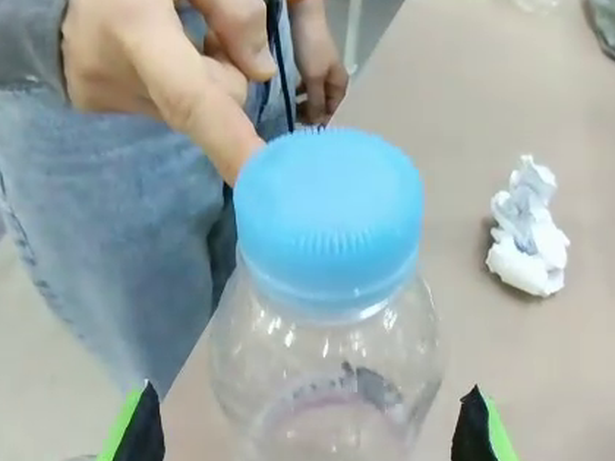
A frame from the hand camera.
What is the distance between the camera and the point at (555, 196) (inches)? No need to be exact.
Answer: 15
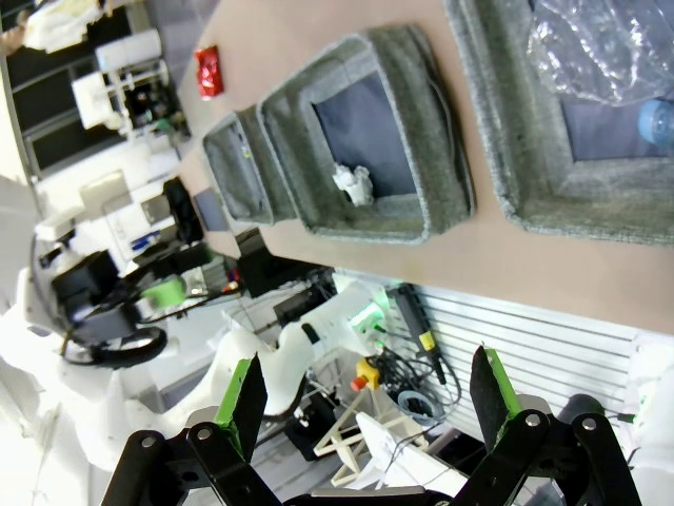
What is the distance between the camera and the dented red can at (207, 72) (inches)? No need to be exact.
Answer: 30
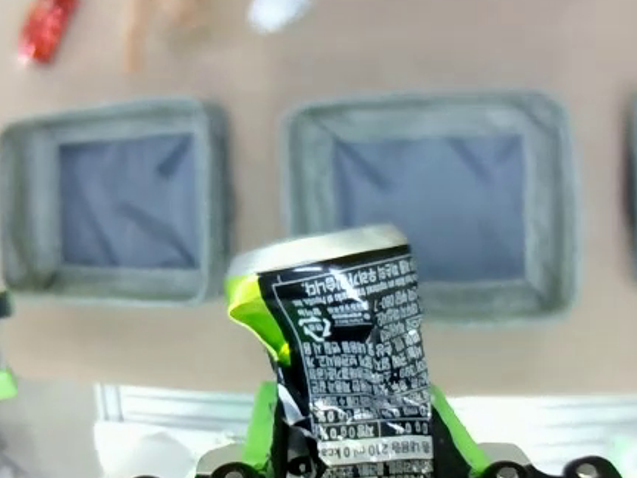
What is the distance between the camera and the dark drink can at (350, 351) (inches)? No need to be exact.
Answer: 5
